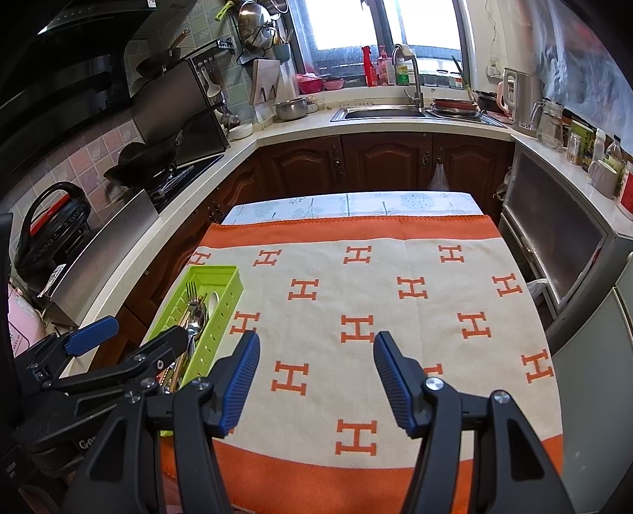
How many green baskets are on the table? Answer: Just one.
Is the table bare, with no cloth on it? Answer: No, a cloth covers it.
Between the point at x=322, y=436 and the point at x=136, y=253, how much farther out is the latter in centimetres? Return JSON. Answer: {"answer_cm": 20.4}
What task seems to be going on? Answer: The grippers seem to be about to handle or sort the utensils on the table.
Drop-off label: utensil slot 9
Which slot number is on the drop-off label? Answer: The label gives utensil slot 9.
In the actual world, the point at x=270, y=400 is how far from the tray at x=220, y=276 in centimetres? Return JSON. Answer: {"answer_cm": 24.5}
